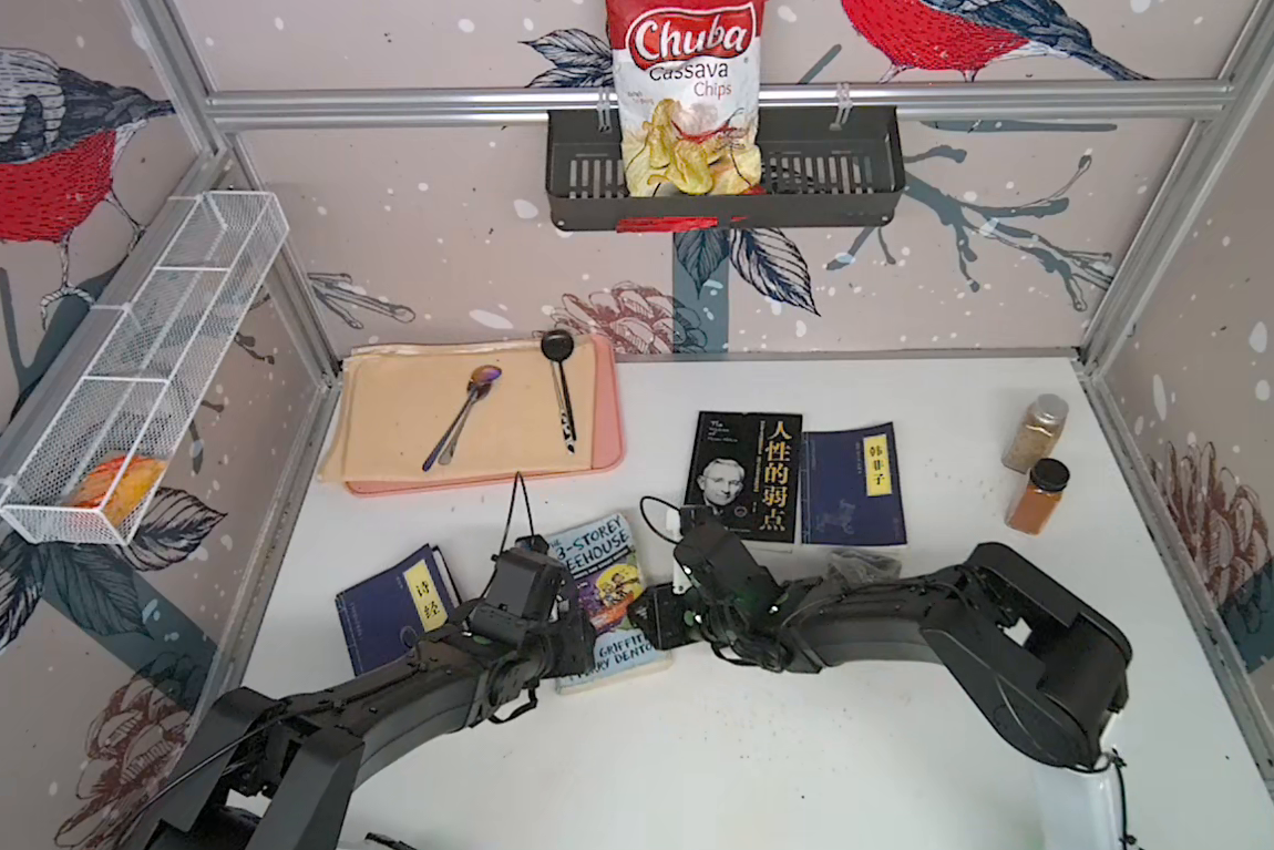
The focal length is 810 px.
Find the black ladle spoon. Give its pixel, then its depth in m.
(557, 346), 1.230 m
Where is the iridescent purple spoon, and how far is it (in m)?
(482, 377), 1.205 m
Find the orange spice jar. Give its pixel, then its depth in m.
(1033, 509), 0.995 m
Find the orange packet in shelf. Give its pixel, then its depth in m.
(125, 484), 0.672 m
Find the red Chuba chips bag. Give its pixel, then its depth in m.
(685, 42), 0.830 m
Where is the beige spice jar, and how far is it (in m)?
(1036, 432), 1.034 m
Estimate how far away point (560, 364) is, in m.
1.226
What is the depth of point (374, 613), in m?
0.936
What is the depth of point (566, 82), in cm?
97.2
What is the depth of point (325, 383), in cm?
126.3
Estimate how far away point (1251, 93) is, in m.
0.923
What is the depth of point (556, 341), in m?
1.230
